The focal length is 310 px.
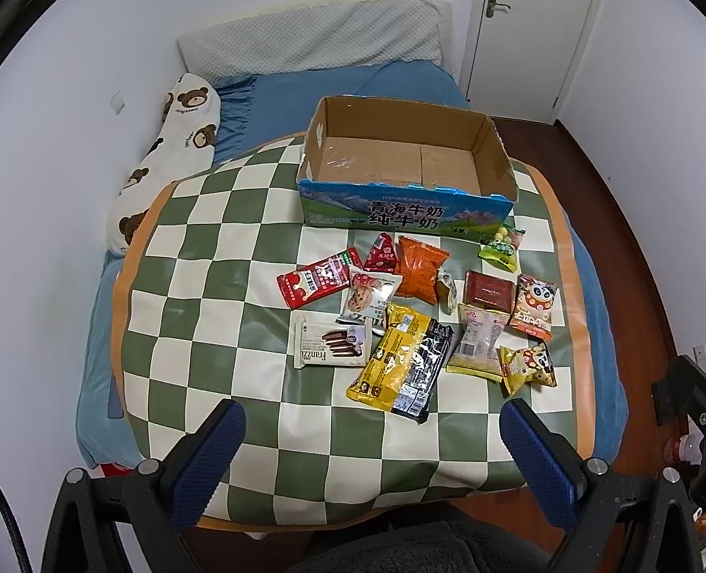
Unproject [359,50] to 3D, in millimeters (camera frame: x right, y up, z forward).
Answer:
(7, 1346, 1380)

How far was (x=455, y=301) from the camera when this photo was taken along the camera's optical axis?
0.445 meters

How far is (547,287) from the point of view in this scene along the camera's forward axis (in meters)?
0.433

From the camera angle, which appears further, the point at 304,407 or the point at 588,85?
the point at 588,85

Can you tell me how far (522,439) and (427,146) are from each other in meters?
0.602

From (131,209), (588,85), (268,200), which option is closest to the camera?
(268,200)

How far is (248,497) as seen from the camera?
342 millimetres

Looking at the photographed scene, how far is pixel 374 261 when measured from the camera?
1.507ft

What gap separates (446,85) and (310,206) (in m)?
1.369

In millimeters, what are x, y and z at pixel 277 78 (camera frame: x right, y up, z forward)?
(-435, 1165, 1404)

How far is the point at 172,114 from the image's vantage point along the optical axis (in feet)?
3.787

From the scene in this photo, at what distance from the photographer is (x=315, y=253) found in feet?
1.572

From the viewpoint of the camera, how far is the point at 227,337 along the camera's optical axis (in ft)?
1.394

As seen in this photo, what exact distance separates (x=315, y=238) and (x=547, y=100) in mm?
2304

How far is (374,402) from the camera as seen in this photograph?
1.256 feet

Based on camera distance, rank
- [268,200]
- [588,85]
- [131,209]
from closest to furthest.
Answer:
[268,200]
[131,209]
[588,85]

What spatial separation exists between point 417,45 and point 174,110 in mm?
1340

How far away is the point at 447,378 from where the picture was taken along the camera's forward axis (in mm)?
401

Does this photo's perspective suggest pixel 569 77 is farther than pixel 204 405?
Yes

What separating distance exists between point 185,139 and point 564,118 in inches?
98.54

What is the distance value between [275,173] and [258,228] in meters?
0.142

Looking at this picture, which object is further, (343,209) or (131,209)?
(131,209)

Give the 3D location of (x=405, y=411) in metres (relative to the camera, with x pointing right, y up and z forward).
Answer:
(0.067, -0.162, 0.375)
